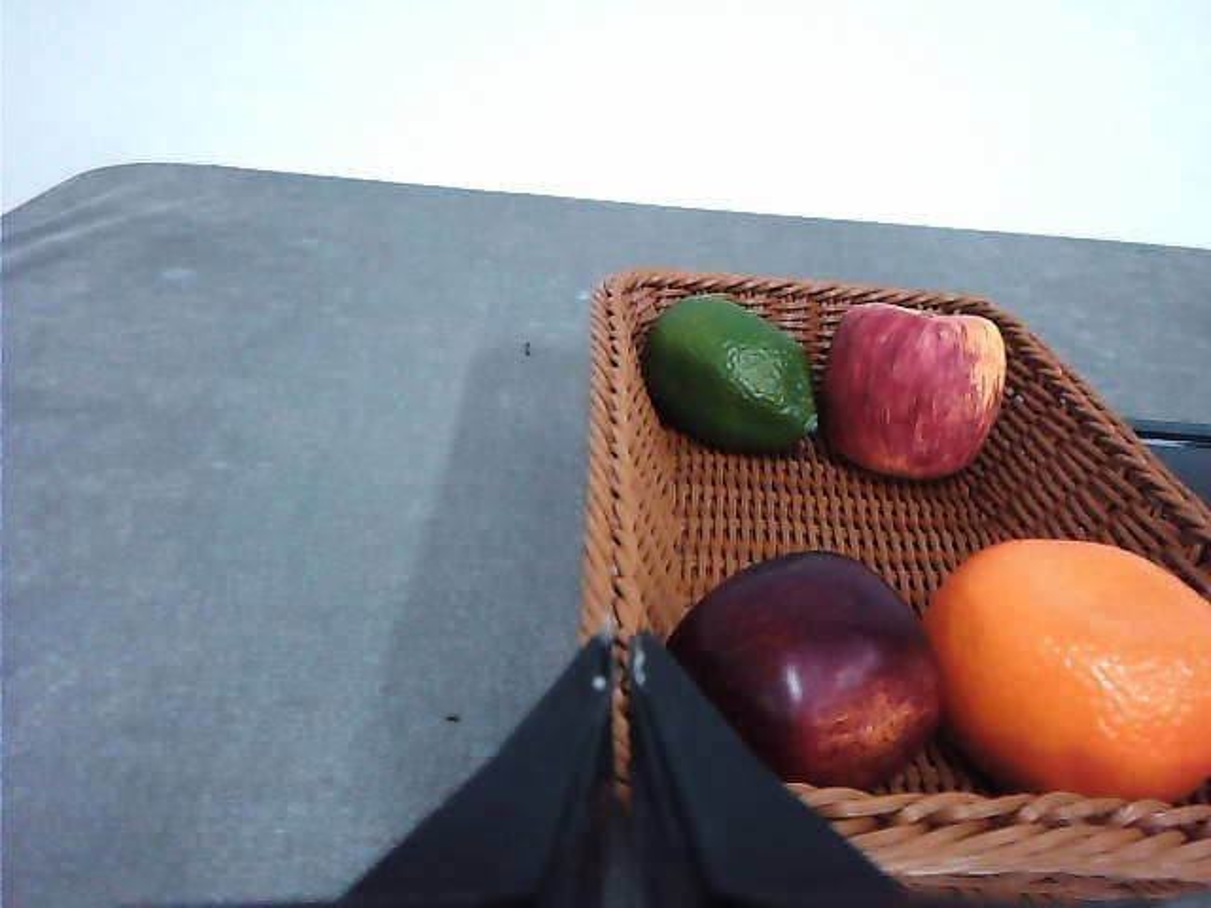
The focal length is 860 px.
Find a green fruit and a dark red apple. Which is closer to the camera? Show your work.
Green fruit: pixel (729, 375), depth ≈ 34.6 cm
Dark red apple: pixel (808, 663), depth ≈ 19.8 cm
Comparison: 19.8 < 34.6
Answer: dark red apple
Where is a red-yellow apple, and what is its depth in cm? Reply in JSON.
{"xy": [912, 386], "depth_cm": 32.9}
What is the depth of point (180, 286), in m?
0.491
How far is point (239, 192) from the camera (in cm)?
64.1
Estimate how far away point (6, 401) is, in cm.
37.5
